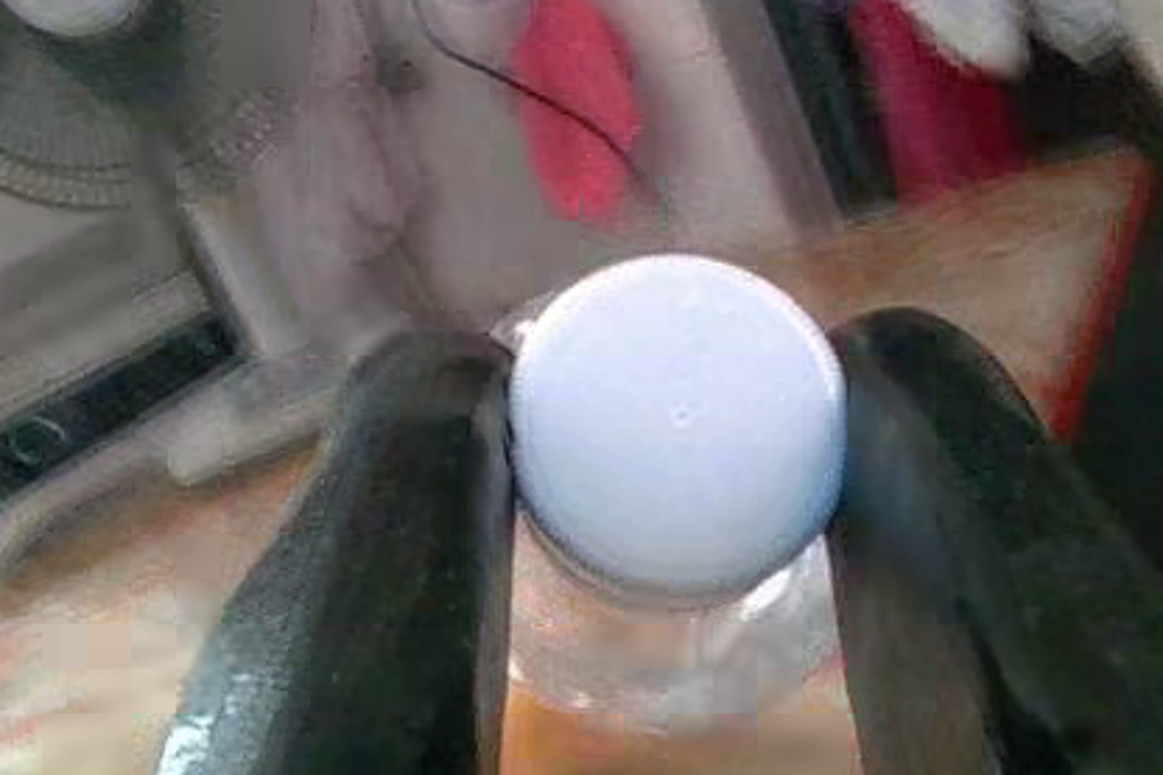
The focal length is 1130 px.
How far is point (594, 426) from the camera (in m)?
0.09
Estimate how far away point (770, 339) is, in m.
0.09
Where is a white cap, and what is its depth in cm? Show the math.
Location: (680, 429)
Edge pixels: (677, 256), (677, 597)
Apparent size = 597 - 256 = 341 px
Real size ≈ 2.7 cm
Depth = focal length * real size / apparent size = 1130 * 2.7 / 341 = 8.9 cm
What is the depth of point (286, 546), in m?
0.07
